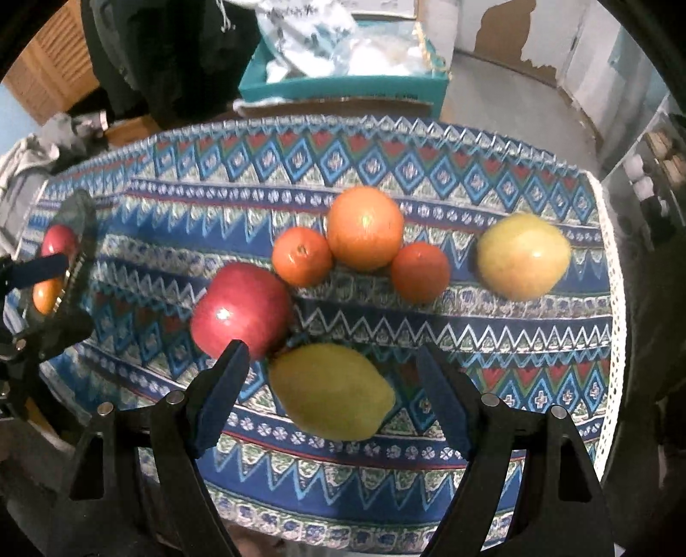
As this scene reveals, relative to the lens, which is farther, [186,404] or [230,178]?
[230,178]

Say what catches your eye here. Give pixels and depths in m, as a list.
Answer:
- yellow-green lemon-shaped fruit (332, 392): 0.142 m
- yellow apple (523, 255): 0.152 m
- red apple (240, 315): 0.152 m

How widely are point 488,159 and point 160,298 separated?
1.198ft

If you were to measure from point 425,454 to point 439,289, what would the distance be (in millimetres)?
130

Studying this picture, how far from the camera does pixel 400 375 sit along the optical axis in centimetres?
19.2

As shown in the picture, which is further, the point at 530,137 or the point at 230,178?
the point at 530,137

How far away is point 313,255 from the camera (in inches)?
7.42

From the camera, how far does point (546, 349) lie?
17.2 cm

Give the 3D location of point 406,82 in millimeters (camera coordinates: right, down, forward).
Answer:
(118, -306, 321)

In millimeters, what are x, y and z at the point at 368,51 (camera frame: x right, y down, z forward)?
(64, -389, 329)

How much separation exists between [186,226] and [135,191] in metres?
0.103

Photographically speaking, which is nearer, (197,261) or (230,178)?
(197,261)

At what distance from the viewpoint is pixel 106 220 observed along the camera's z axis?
0.276m

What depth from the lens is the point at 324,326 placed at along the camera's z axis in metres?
0.212

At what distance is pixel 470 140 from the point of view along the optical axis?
0.227m

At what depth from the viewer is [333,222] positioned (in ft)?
0.611

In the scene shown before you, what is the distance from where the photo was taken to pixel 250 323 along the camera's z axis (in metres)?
0.153

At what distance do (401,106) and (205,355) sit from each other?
45.5cm
